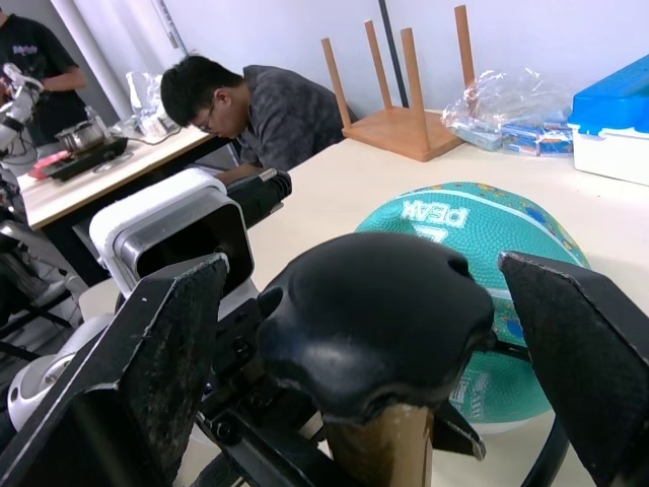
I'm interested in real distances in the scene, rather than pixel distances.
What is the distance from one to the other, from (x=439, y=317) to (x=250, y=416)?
85 mm

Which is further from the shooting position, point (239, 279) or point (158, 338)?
point (239, 279)

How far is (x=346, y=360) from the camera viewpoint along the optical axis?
0.070m

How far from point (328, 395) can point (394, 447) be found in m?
0.029

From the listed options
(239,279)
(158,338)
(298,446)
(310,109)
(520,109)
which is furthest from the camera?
(310,109)

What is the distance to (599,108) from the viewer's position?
1.522 feet

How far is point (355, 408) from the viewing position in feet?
0.219

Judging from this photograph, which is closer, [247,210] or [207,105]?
[247,210]

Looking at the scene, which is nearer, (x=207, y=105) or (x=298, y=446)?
(x=298, y=446)

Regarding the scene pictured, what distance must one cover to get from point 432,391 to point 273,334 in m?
0.033

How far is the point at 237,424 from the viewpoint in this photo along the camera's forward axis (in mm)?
132

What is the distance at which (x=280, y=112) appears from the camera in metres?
1.071

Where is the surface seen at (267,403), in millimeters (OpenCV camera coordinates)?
(-20, 56, 138)

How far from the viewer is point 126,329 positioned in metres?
0.064

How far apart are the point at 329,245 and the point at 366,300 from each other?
2.7 cm

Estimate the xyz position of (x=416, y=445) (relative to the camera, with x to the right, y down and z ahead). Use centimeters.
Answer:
(2.1, 4.8, 9.3)

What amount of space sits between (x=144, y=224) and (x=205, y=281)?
0.062 metres

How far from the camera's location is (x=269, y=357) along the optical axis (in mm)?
82

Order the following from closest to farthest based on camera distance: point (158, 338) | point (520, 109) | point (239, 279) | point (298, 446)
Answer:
point (158, 338)
point (298, 446)
point (239, 279)
point (520, 109)

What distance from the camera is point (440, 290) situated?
0.086m

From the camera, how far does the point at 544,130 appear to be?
586 mm

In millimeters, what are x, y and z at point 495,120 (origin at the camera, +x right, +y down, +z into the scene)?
(281, -201, 657)

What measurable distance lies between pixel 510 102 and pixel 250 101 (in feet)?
2.404
